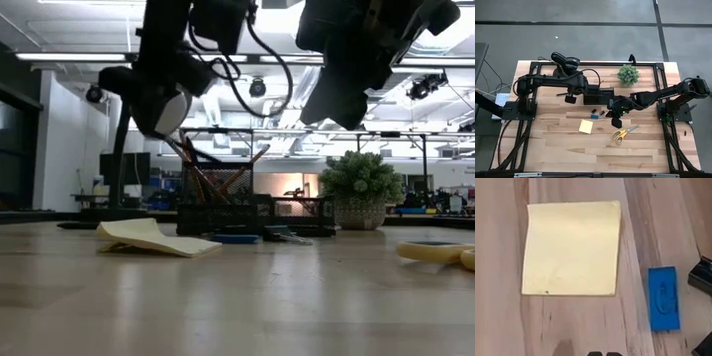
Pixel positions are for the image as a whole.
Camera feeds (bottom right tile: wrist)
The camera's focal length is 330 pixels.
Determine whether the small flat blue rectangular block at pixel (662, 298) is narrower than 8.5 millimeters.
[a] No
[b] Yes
[a] No
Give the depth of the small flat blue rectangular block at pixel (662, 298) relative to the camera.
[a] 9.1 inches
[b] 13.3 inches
[a] 9.1 inches
